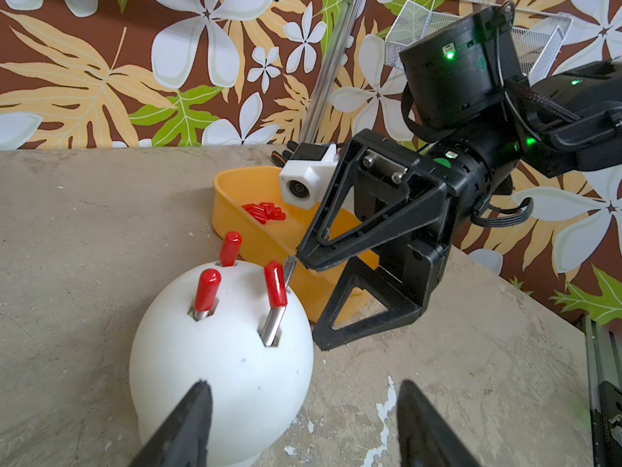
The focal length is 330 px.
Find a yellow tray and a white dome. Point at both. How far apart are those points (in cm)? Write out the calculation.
Yellow tray: pixel (219, 189), depth ≈ 40.0 cm
White dome: pixel (223, 383), depth ≈ 17.2 cm
Difference in the image plane ≈ 12.6 cm
Depth difference = 40.0 - 17.2 = 22.8 cm
Distance = √(difference in the image plane² + depth difference²) = √(12.6² + 22.8²) = 26.0 cm
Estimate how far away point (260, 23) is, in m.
0.668
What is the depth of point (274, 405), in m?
0.182
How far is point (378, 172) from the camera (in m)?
0.195
